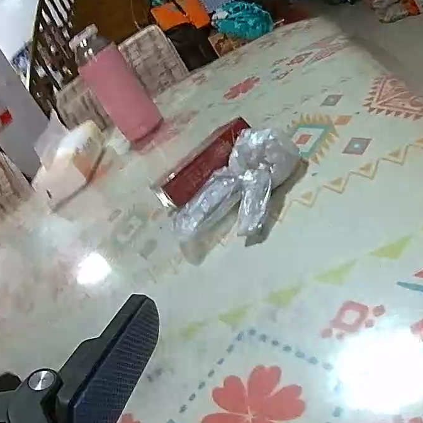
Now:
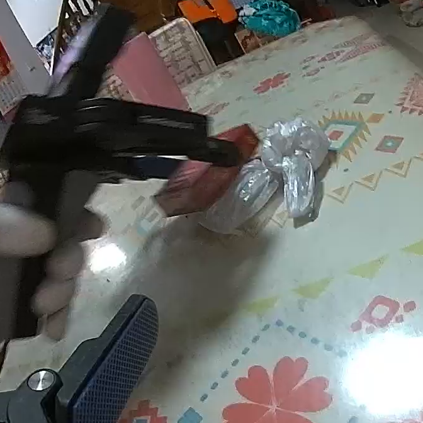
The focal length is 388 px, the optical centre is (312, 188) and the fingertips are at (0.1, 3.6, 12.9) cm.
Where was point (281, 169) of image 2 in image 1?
[242, 183]
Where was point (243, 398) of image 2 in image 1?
[220, 408]
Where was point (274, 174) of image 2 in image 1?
[238, 184]
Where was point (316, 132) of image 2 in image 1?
[282, 143]
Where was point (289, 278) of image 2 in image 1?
[260, 286]
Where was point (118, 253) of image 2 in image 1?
[96, 268]
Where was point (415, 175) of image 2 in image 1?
[382, 177]
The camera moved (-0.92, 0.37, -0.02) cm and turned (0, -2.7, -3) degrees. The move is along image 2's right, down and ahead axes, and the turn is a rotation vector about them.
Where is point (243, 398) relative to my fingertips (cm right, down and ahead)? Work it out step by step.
Same point in image 1: (220, 408)
Lens distortion: too large to triangulate
Estimated depth ≈ 16.3 cm
Right of the camera ≈ -3.2 cm
Down from the camera ≈ 10.0 cm
From the fingertips = (right, down, depth) - fingertips = (-3.2, 10.0, 16.3) - (0.1, 3.6, 12.9) = (-3.3, 6.4, 3.4) cm
Between the fingers? no
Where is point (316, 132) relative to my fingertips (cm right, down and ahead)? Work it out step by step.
Same point in image 1: (282, 143)
Lens distortion: small
With the camera's turn undone = (282, 143) rotated by (0, 2.7, 3) degrees = (303, 142)
Shift in x = 303 - 316 = -13 px
Pixels from centre = 303 - 312 = -9 px
Depth = (focal length × move right - pixels from centre × move ahead) / shift = (388 × (-0.92) - (-9) × (-0.02)) / (-13) = (-356.96 - 0.18) / (-13) = -357.14 / (-13) = 27.5 cm
Right of the camera = (x - centre x) × depth / focal length = (316 - 312) × 27.5 / 388 = 0.3 cm
Down from the camera = (y - centre y) × depth / focal length = (132 - 188) × 27.5 / 388 = -4.0 cm
From the fingertips = (right, down, depth) - fingertips = (0.3, -4.0, 27.5) - (0.1, 3.6, 12.9) = (0.2, -7.6, 14.6) cm
Between the fingers? no
